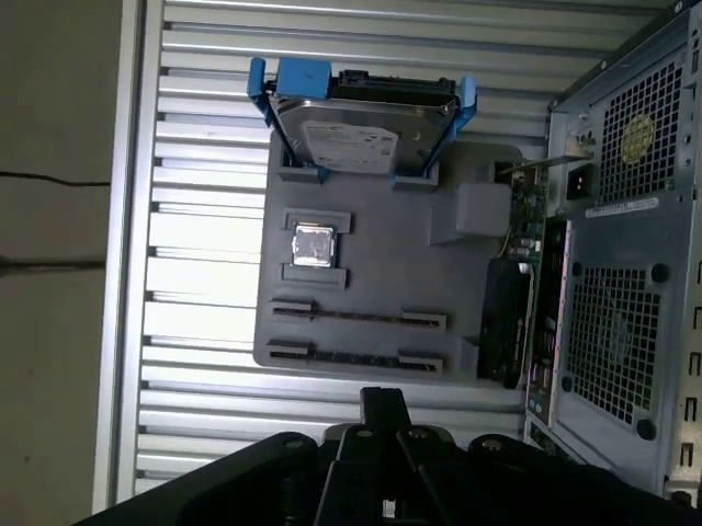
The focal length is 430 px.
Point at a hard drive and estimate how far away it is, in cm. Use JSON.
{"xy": [352, 121], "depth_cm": 24.4}
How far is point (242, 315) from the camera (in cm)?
37.9
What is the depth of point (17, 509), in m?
1.203
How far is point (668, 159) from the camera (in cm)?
24.3
